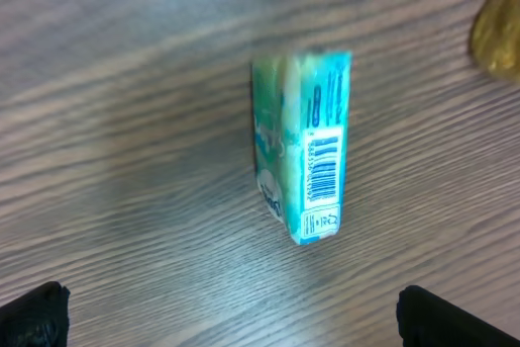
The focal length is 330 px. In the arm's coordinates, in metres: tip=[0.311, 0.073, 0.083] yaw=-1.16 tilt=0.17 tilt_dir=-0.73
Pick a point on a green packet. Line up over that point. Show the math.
Green packet: pixel (301, 81)
Spot straight below the gripper: (216, 185)
Gap right in the image ≈ 0.028 m
Gap up in the image ≈ 0.059 m
Image right, in the arm's axes = (cos(yaw), sin(yaw)) = (cos(-1.16), sin(-1.16)) = (0.399, -0.917)
Image up, in the arm's axes = (-sin(yaw), cos(yaw)) = (0.917, 0.399)
Move = gap right × image right + gap up × image up = 0.028 × (0.399, -0.917) + 0.059 × (0.917, 0.399) = (0.065, -0.002) m
Target = tip + move = (0.311, 0.073) + (0.065, -0.002) = (0.376, 0.071) m
Length of the move = √(0.065² + (-0.002)²) = 0.065 m
Lined up before moving (within 0.02 m)? 0.065 ≥ 0.02, so no
